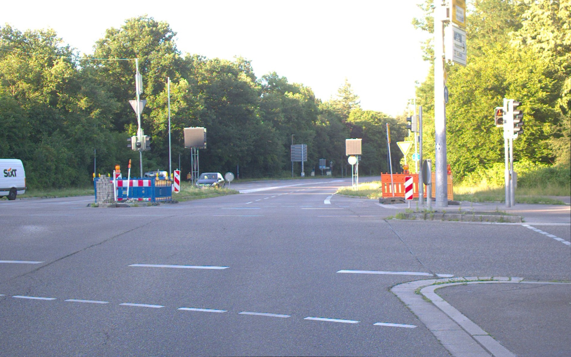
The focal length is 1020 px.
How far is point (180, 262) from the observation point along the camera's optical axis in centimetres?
1494

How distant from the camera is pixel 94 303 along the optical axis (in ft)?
35.1

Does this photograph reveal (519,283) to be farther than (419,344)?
Yes

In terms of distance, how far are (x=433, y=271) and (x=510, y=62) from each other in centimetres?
5162

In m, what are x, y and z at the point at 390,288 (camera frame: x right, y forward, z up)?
(1.23, 11.79, -1.30)

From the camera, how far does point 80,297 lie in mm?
11181

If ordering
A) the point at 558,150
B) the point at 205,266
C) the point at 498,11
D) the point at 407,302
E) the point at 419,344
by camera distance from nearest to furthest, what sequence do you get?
the point at 419,344 < the point at 407,302 < the point at 205,266 < the point at 558,150 < the point at 498,11

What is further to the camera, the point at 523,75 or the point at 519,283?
the point at 523,75

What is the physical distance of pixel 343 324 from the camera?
9.17 m

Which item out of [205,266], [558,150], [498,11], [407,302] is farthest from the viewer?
[498,11]

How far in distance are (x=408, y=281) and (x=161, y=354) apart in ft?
16.6

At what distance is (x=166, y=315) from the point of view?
9.95 metres

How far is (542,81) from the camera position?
6045 cm

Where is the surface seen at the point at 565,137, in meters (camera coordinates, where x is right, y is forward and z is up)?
(17.41, 62.95, 2.29)

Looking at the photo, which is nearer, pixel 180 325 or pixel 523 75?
pixel 180 325

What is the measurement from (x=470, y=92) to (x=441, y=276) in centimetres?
4923

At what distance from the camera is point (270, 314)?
32.5 ft

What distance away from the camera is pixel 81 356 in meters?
7.88

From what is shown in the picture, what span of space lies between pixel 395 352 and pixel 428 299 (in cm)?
300

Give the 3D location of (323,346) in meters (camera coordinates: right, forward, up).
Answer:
(0.33, 8.33, -1.39)

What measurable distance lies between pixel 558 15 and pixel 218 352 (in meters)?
59.7

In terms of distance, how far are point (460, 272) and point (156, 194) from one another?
30.6 m

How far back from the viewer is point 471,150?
60.7 metres
